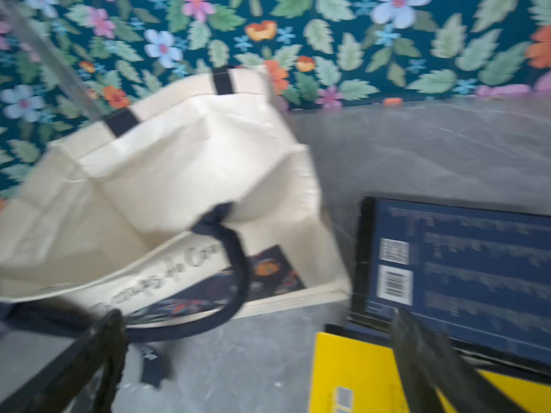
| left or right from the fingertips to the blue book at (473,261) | right |
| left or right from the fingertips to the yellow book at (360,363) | right |
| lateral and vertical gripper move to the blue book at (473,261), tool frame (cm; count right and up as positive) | [24.0, -12.1] |
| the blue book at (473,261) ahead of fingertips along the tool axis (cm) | 15.6 |
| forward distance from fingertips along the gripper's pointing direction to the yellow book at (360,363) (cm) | 9.3 |
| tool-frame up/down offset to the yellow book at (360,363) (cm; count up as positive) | -18.5 |
